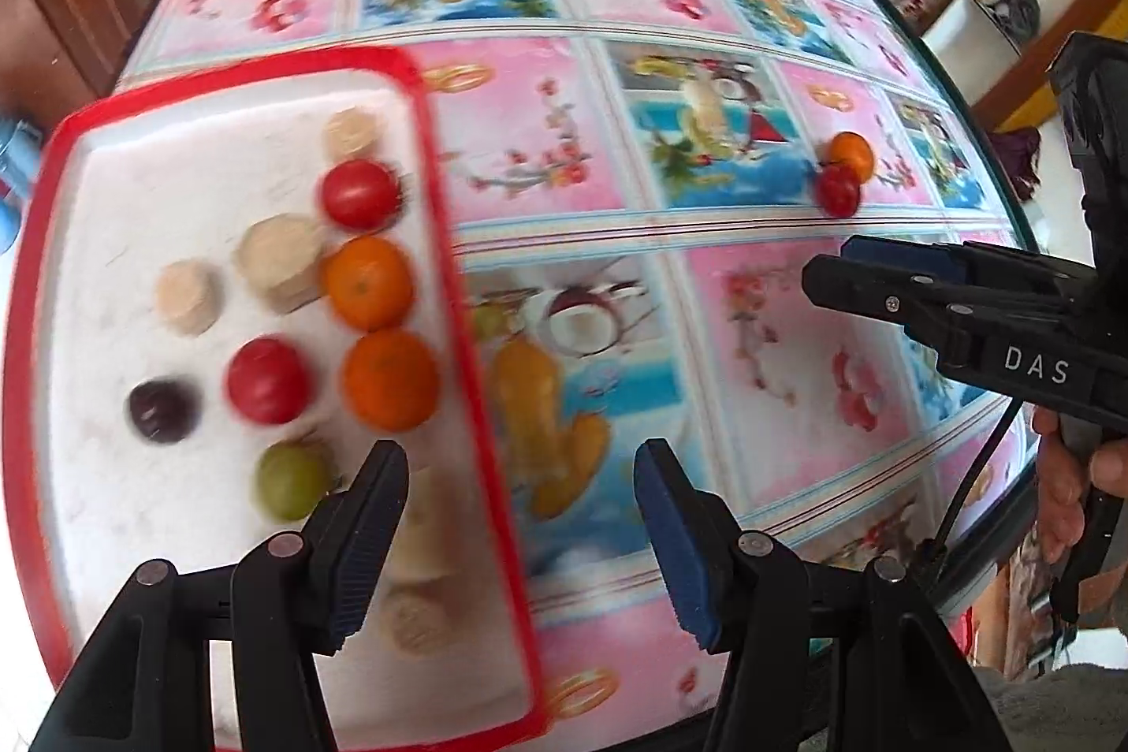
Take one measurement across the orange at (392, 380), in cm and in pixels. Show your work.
Real size ≈ 3.3 cm
Edges: (341, 380), (439, 380)
Size in pixels = 439 - 341 = 98 px
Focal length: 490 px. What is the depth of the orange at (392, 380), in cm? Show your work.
Distance from the camera = focal length × real size / size in pixels = 490 × 3.3 / 98 = 16.5 cm
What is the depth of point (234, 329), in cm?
17.1
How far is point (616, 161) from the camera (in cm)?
23.2
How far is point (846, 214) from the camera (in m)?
0.23
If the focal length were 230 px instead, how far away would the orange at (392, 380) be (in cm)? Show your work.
Distance from the camera = focal length × real size / size in pixels = 230 × 3.3 / 98 = 7.7 cm
